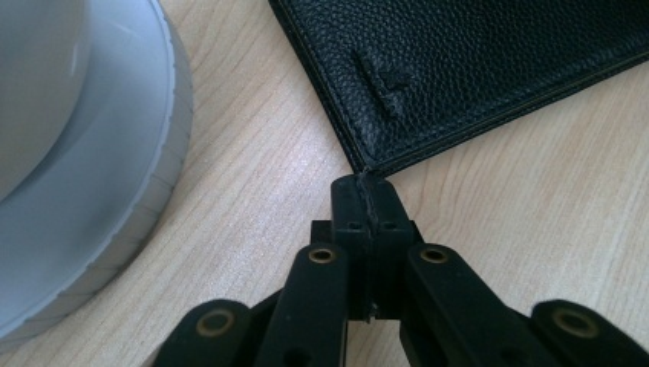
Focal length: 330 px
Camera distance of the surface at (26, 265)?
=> The surface at (26, 265) is at a depth of 9.6 cm.
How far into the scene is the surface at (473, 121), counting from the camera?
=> The camera is separated from the surface at (473, 121) by 10.9 cm.
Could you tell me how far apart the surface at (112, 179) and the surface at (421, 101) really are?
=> Between the surface at (112, 179) and the surface at (421, 101), the distance is 10.2 cm.
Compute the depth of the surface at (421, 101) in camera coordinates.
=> The surface at (421, 101) sits 11.1 cm from the camera.
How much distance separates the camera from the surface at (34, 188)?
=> Measured from the camera, the surface at (34, 188) is 10.2 cm away.
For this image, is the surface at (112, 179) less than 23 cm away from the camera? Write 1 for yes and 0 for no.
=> 1
